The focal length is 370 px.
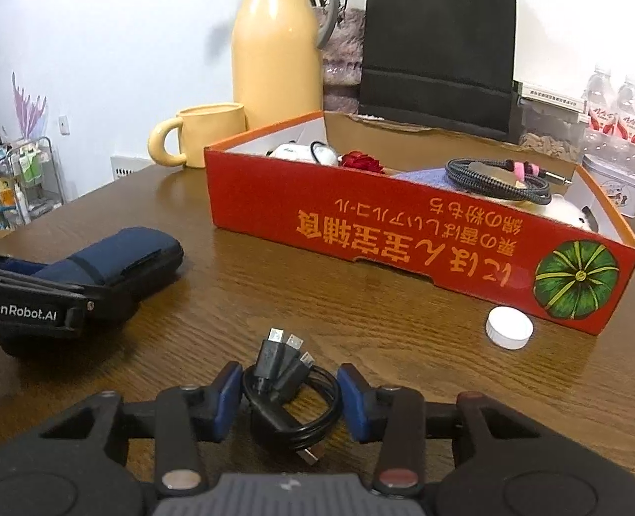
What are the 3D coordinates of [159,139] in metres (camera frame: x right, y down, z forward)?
(-0.198, -0.154, 0.429)

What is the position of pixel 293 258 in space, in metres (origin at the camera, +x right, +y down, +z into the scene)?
(-0.017, 0.000, 0.274)

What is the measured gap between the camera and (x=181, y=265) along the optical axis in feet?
0.87

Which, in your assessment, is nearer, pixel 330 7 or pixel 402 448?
pixel 402 448

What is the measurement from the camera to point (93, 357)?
0.590ft

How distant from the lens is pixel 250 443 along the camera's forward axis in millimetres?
140

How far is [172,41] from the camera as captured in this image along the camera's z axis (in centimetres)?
83.8

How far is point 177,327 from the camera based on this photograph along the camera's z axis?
0.21 metres

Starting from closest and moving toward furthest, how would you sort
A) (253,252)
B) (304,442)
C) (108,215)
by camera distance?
1. (304,442)
2. (253,252)
3. (108,215)

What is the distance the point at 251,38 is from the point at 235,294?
0.40 m

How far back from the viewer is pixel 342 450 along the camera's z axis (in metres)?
0.14

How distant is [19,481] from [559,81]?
75.7 cm

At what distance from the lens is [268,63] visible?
467mm

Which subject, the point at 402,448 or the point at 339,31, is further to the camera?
the point at 339,31

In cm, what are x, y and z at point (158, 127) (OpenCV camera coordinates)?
(-20.1, -17.1, 42.6)

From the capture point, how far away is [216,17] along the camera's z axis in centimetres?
75.4

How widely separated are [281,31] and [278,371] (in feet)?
1.55

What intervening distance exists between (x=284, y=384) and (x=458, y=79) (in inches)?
21.43

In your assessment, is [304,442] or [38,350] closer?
[304,442]

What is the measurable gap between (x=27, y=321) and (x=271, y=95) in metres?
0.45

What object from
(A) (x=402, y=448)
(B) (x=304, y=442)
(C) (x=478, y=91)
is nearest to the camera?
(A) (x=402, y=448)

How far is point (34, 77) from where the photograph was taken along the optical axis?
1.24m

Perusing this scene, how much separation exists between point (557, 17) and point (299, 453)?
732 millimetres
